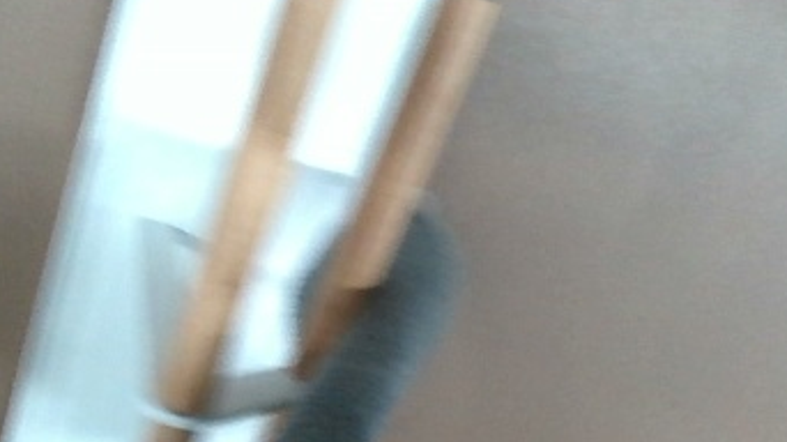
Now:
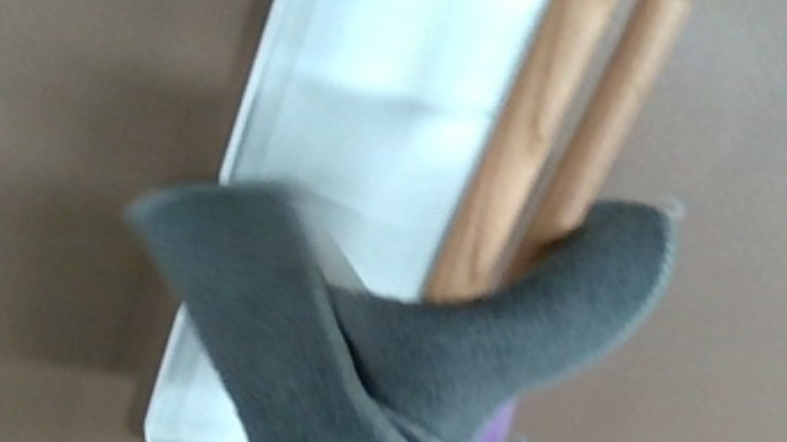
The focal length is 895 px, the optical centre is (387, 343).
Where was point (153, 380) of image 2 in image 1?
[6, 406]
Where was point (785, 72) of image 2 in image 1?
[704, 104]
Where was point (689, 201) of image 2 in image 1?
[602, 240]
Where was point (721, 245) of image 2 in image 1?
[644, 289]
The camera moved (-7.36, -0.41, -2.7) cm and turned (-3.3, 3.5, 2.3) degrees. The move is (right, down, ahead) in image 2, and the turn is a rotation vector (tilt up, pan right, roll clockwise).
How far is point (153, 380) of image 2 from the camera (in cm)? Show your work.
Same point in image 1: (6, 406)
Lens distortion: small
Without the rotation = (6, 406) rotated by (3.3, -3.5, -2.3) degrees = (-57, 372)
Parallax in x = -57 - 153 = -210 px
Pixels from centre = -57 - 387 = -444 px
Depth = (focal length * move right - pixels from centre * move ahead) / parallax = (895 * (-7.36) - (-444) * (-2.7)) / (-210) = (-6587.2 - 1198.8) / (-210) = -7786 / (-210) = 37.1 cm
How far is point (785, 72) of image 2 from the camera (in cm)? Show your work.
Same point in image 1: (704, 104)
Lens distortion: small
Without the rotation = (704, 104) rotated by (3.3, -3.5, -2.3) degrees = (638, 42)
Parallax in x = 638 - 785 = -147 px
Pixels from centre = 638 - 387 = 251 px
Depth = (focal length * move right - pixels from centre * move ahead) / parallax = (895 * (-7.36) - 251 * (-2.7)) / (-147) = (-6587.2 - (-677.7)) / (-147) = -5909.5 / (-147) = 40.2 cm
